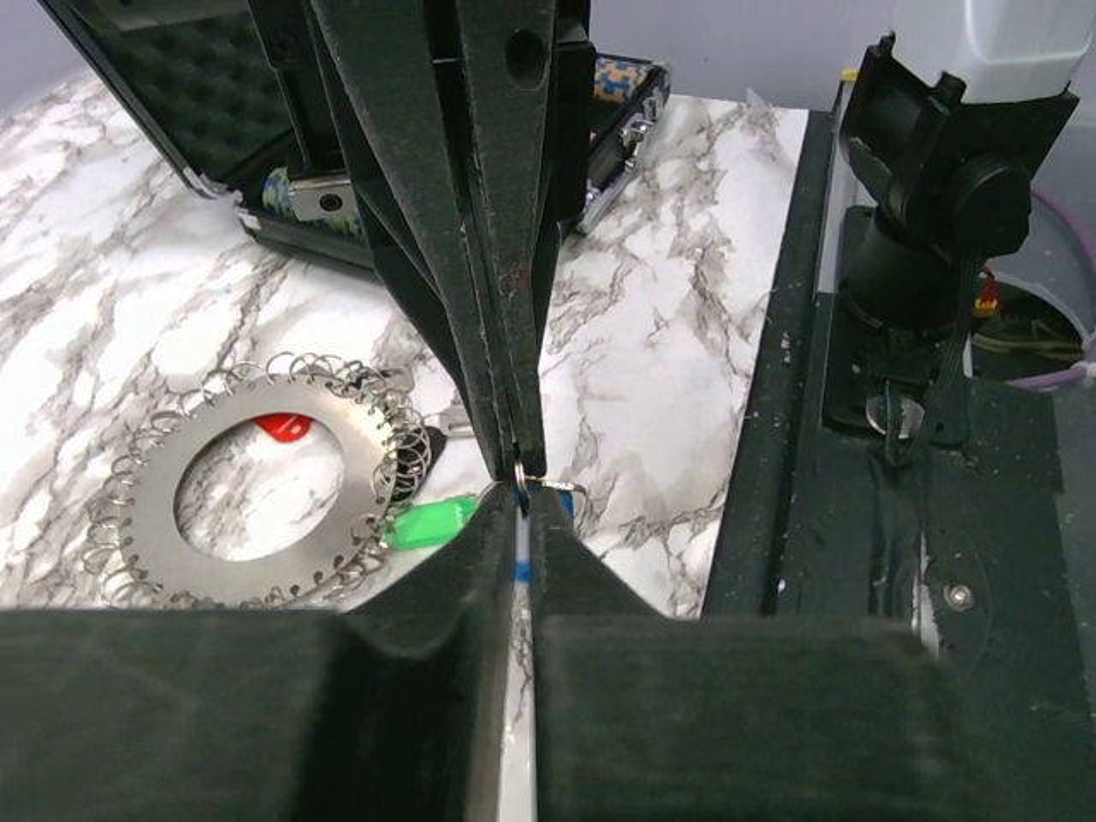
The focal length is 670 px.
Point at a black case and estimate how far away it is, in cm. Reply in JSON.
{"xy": [196, 81], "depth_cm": 44.1}
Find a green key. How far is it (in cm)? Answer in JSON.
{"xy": [423, 526], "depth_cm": 32.0}
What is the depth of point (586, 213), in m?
0.438
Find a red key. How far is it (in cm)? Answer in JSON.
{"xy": [283, 427], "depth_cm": 36.5}
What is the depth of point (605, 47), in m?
0.634
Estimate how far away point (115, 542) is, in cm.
32.7
